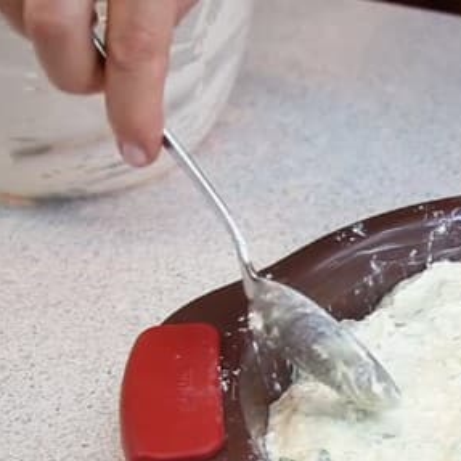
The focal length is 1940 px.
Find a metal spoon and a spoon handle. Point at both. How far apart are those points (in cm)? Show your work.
Metal spoon: pixel (294, 310), depth ≈ 64.9 cm
Spoon handle: pixel (203, 187), depth ≈ 66.5 cm
Gap in the image plane ≈ 5.4 cm
Depth gap = 66.5 - 64.9 = 1.6 cm
Distance = sqrt(gap in the image plane^2 + depth gap^2) = sqrt(5.4^2 + 1.6^2) = 5.6 cm
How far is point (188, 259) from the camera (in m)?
0.78
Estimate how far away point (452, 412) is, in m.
0.65
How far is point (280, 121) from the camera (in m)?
0.90
